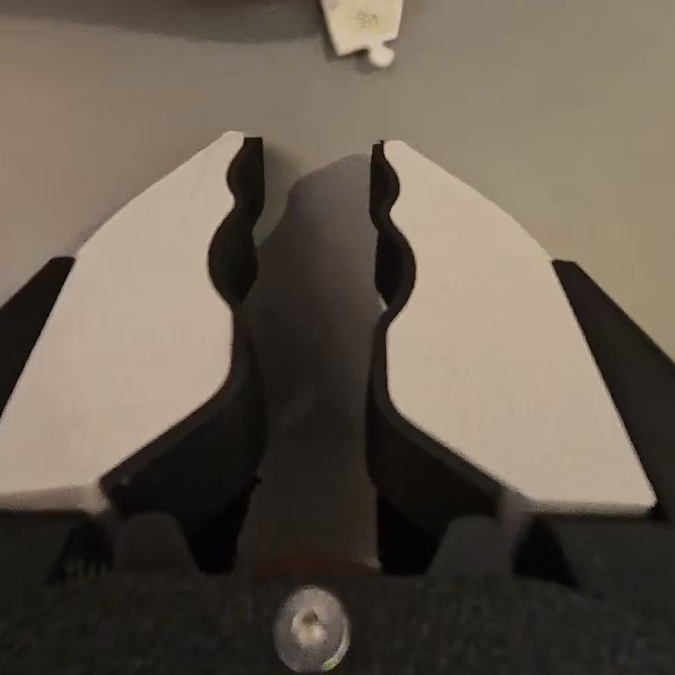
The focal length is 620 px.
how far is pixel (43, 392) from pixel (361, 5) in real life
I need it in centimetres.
11.8 cm
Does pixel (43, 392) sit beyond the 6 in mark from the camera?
no
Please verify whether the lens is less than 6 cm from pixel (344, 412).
no
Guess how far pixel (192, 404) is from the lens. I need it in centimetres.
7.3 cm
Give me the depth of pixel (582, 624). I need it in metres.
0.057 m
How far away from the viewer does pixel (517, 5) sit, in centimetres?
15.2 cm
